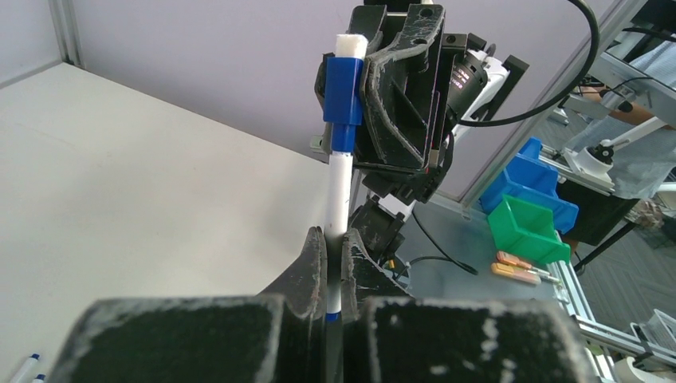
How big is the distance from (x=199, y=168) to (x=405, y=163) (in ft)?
1.925

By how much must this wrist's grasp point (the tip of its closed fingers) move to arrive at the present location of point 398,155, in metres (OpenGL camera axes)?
(0.032, 0.037, -0.024)

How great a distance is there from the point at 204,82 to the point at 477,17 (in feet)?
1.983

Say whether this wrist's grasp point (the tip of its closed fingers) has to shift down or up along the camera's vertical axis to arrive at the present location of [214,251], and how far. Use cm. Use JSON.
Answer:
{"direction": "down", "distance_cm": 7.8}

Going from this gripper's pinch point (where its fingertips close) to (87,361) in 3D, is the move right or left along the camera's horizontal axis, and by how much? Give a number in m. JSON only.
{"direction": "left", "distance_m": 0.022}

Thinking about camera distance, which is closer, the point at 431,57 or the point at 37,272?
the point at 431,57

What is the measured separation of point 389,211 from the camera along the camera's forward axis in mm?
521

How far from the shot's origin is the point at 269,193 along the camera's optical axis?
0.690 m

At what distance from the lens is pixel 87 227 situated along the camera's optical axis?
20.34 inches

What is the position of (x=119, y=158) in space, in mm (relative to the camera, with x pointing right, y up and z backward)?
(-408, 64, -630)

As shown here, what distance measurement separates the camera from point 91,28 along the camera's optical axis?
766 mm

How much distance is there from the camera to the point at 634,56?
0.757 meters

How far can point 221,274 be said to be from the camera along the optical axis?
1.749 feet

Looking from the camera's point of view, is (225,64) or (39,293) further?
(225,64)

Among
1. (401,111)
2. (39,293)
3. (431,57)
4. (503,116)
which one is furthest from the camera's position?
(503,116)

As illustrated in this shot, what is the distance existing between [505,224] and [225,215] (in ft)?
1.993

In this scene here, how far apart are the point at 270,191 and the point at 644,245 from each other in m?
3.267

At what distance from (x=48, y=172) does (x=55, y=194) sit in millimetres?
53

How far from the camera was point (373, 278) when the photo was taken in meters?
0.089

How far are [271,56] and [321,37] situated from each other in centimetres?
12.1

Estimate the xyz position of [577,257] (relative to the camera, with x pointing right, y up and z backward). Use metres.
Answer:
(1.355, -0.367, -1.933)

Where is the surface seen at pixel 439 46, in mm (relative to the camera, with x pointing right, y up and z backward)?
(58, 85, -198)

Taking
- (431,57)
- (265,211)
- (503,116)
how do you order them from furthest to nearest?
(503,116), (265,211), (431,57)

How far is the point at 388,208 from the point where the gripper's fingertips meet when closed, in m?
0.379

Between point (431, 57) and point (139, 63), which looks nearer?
point (431, 57)

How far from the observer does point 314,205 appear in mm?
707

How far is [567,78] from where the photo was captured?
2.141 ft
